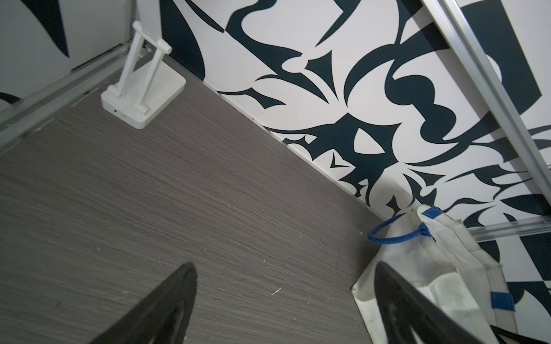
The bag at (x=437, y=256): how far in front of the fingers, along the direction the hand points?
About 8 in
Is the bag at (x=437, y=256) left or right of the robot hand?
Right
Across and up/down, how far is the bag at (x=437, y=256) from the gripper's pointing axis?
12 in to the right, 9 in down
